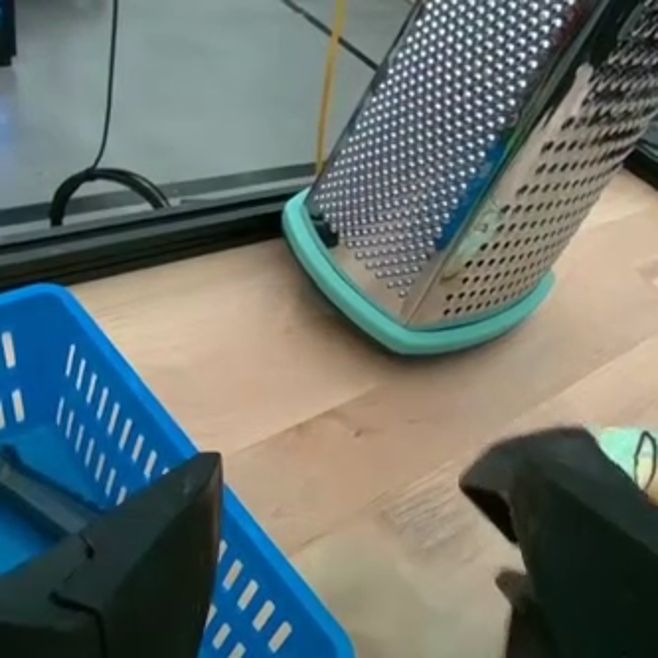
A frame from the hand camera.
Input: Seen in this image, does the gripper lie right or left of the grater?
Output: left
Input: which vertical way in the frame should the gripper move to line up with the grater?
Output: up
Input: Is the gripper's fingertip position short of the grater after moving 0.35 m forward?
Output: no
